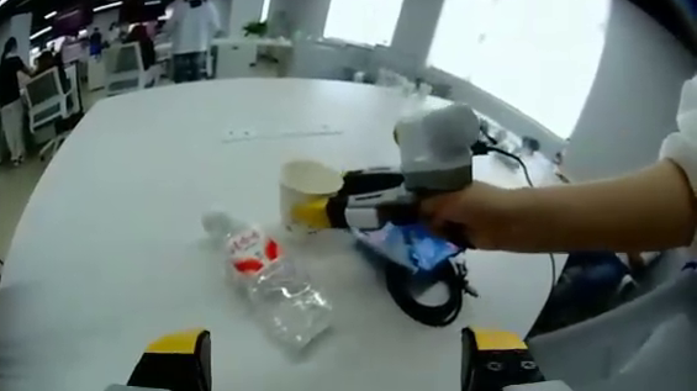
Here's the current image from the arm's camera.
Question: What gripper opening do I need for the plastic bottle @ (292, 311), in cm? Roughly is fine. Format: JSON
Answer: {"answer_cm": 5}

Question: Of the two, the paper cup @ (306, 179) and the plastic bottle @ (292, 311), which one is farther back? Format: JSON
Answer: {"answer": "paper cup"}

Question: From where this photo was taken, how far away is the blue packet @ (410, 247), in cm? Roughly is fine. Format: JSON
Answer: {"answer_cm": 28}

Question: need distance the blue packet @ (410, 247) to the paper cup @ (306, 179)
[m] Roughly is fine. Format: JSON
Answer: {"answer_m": 0.14}

